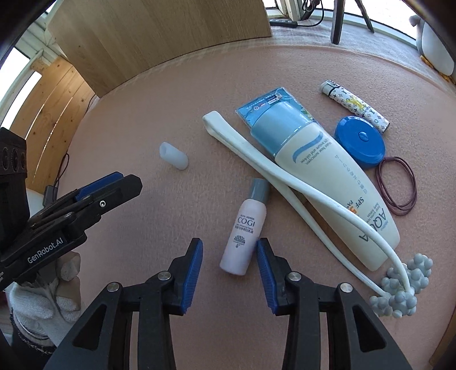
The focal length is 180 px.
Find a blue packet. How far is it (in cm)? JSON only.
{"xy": [256, 107], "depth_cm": 15.4}
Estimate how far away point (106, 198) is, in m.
0.11
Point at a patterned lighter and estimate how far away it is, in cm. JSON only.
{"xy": [355, 107], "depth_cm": 12.0}
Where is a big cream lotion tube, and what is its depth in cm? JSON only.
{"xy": [336, 182], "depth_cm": 9.4}
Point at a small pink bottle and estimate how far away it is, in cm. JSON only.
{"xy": [244, 235], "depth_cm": 11.8}
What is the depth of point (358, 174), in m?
0.09
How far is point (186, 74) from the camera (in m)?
0.23
